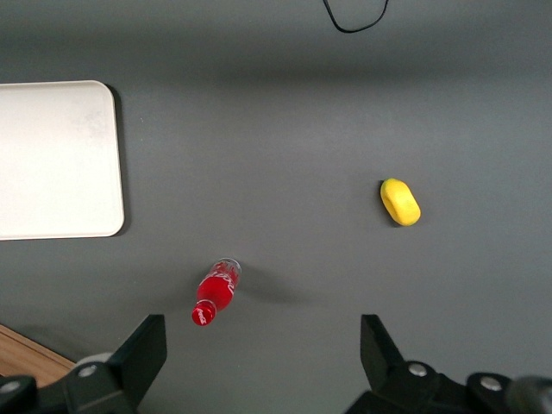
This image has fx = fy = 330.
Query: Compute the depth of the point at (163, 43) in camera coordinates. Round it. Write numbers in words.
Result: fifty-six centimetres
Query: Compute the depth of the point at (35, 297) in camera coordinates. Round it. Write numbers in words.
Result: sixty-one centimetres
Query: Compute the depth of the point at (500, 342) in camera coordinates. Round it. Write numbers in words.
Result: sixty-two centimetres
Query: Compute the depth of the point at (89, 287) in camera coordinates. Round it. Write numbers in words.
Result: sixty-one centimetres
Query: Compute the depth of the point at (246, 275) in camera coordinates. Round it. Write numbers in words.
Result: sixty-one centimetres
